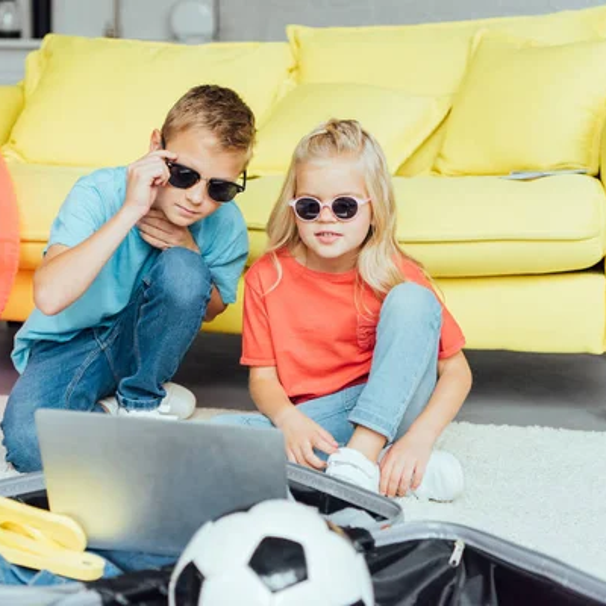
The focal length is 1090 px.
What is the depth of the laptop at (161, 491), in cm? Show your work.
Opposite edges: (42, 473), (287, 492)
Physical size ≈ 26.0 cm
Size in the image = sqrt((287 - 42)^2 + (492 - 473)^2) = 246 px
Depth = focal length * physical size / size in the image = 1090 * 26.0 / 246 = 115.2 cm
